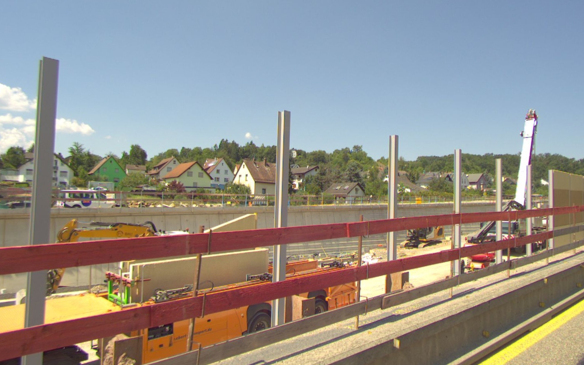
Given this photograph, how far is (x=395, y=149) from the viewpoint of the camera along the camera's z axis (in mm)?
13093

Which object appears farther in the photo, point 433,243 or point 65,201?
point 433,243

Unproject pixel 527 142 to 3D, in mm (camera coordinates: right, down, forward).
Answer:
(24597, -3998, 42460)

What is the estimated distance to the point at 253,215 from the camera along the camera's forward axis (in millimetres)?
14941

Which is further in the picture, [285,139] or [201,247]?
[201,247]

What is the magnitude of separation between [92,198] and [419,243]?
3677 centimetres

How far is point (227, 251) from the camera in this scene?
46.3 feet

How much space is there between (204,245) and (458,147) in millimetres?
10945

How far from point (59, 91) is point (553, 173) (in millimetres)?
29910

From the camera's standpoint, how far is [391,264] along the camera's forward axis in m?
30.2

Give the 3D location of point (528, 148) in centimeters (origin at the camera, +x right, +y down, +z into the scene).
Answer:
(2447, -333, 4205)

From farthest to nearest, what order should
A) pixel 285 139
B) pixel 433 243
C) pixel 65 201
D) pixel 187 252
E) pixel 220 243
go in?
pixel 433 243
pixel 65 201
pixel 220 243
pixel 187 252
pixel 285 139

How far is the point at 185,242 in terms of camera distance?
12956mm

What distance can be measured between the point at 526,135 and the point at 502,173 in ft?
88.8

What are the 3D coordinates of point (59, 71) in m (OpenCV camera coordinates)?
(-3.57, -1.64, 6.18)

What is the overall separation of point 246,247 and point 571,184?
27.2 meters

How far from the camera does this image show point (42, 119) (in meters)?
6.06

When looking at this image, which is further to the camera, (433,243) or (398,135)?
(433,243)

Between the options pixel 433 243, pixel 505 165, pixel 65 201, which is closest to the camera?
pixel 505 165

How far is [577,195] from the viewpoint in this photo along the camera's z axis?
31.5m

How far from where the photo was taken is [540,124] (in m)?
43.0

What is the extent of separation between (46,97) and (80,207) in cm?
2236

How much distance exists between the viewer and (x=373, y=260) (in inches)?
1312
